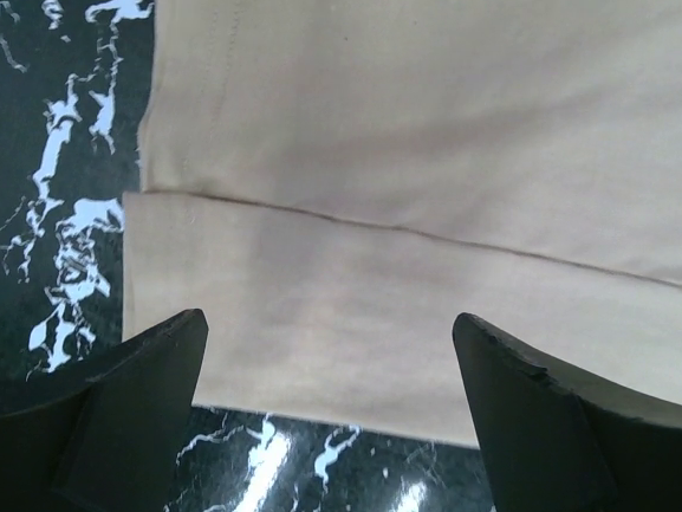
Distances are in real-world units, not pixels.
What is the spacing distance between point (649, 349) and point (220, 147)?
0.671 ft

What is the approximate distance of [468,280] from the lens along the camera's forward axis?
0.195 m

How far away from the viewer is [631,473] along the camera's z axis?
0.062 metres

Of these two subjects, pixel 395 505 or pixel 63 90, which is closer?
pixel 63 90

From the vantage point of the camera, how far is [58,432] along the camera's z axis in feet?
0.234

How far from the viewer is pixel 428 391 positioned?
21.2 centimetres

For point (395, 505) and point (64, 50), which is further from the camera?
point (395, 505)

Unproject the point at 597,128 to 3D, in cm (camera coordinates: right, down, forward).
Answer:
(9.7, -4.8, 17.5)

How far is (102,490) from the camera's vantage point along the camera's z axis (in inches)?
3.35

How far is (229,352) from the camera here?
8.10 inches

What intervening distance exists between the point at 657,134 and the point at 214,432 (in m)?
0.229

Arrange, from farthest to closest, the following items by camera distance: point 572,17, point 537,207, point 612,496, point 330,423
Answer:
1. point 330,423
2. point 537,207
3. point 572,17
4. point 612,496

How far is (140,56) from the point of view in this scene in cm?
16.7

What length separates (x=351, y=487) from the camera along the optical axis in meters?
0.231

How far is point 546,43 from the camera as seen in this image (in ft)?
0.544

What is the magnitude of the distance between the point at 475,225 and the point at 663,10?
96mm

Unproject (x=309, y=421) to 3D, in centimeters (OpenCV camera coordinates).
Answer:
(-1.5, 7.9, 21.8)

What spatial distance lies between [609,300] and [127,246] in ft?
0.676

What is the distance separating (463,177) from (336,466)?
15.2 centimetres

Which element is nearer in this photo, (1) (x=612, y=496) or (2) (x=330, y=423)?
(1) (x=612, y=496)

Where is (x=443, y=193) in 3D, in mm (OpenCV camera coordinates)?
(40, -25, 183)

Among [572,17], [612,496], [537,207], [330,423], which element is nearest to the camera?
[612,496]

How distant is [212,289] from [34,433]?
0.430ft
